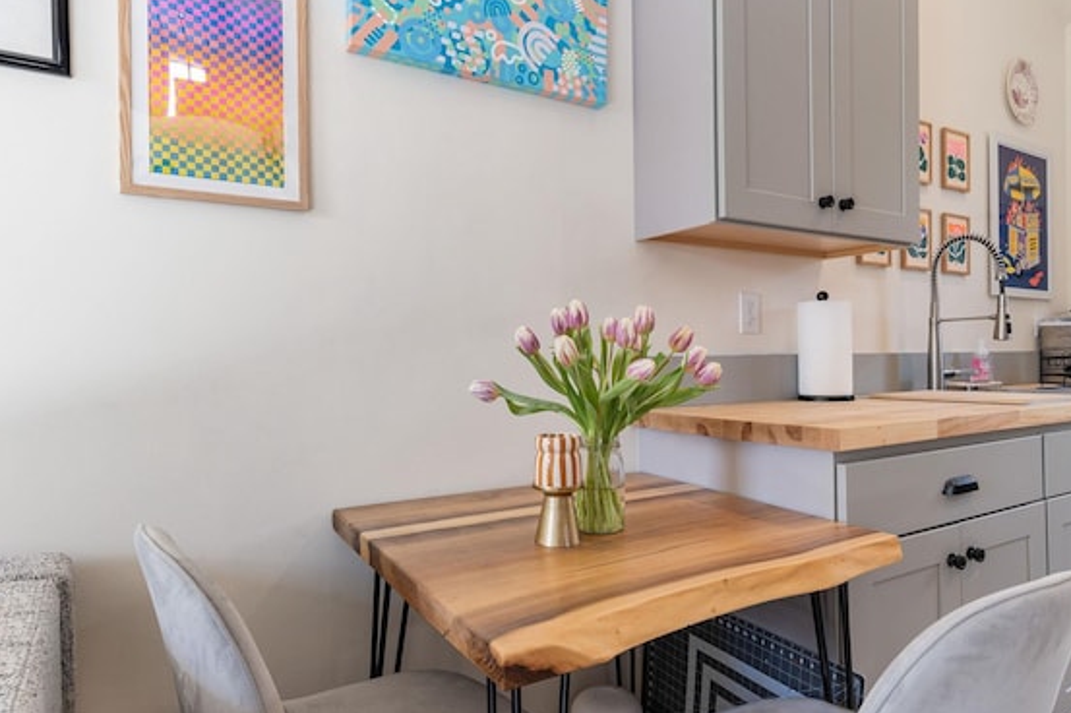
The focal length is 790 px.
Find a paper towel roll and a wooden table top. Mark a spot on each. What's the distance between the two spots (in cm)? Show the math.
Paper towel roll: at (826, 351), depth ≈ 217.5 cm
Wooden table top: at (601, 572), depth ≈ 121.2 cm
Offset in the image plane ≈ 73.7 cm
Depth offset = 217.5 - 121.2 = 96.3 cm
Total distance = √(offset in the image plane² + depth offset²) = √(73.7² + 96.3²) = 121.3 cm
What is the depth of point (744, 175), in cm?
179.0
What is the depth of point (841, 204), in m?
1.934
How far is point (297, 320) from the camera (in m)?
1.595
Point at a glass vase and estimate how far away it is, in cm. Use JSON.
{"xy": [601, 489], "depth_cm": 140.3}
